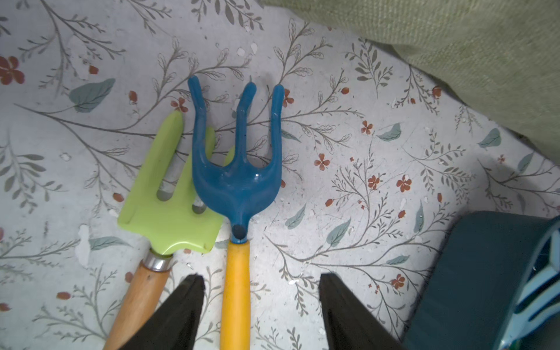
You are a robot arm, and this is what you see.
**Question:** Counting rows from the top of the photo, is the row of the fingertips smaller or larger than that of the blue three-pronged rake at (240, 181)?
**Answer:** larger

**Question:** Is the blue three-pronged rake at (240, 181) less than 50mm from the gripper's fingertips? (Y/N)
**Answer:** N

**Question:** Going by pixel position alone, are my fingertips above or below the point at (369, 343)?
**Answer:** above

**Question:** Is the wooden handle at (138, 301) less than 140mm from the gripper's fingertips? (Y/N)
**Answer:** Y

